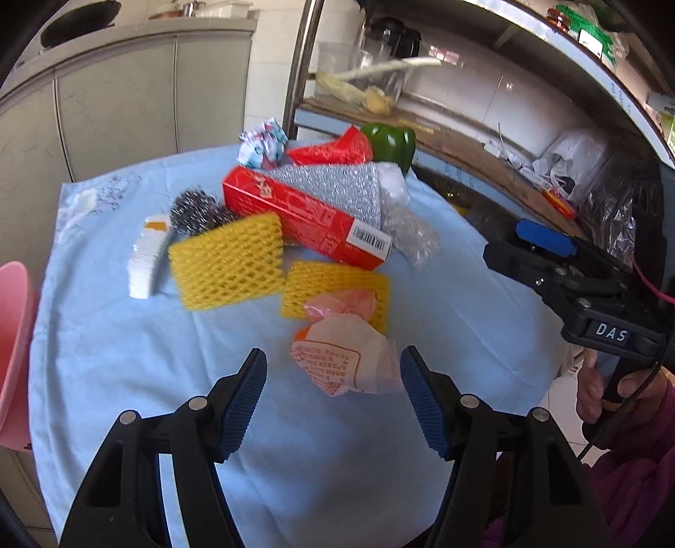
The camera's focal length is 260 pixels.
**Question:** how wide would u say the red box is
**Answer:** 3.5 centimetres

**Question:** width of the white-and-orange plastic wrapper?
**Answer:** 5.3 centimetres

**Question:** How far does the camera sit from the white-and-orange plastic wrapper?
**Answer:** 13.0 centimetres

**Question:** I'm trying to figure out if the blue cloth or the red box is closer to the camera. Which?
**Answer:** The blue cloth

